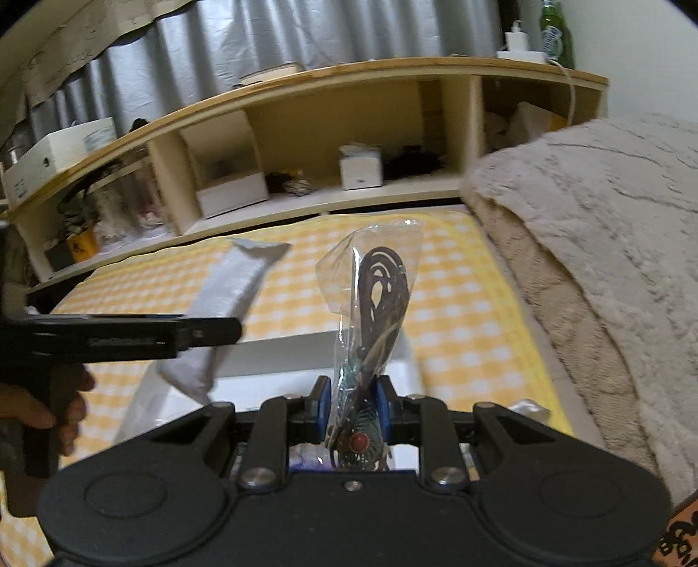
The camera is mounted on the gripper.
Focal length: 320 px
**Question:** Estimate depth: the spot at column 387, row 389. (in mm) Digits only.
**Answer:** 111

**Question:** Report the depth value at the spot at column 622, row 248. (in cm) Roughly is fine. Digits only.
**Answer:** 23

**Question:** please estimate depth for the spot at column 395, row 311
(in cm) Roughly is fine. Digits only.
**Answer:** 13

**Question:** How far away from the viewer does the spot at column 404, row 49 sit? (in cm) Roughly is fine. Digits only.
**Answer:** 69

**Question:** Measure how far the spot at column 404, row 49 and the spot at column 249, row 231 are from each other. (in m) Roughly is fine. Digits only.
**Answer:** 0.66

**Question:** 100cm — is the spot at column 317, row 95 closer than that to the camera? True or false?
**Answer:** true

